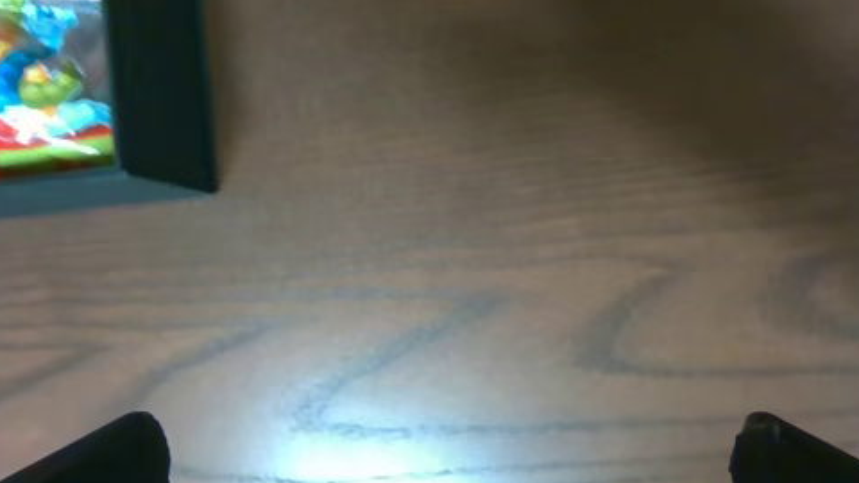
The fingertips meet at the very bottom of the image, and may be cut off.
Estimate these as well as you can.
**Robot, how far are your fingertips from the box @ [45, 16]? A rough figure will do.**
225 mm

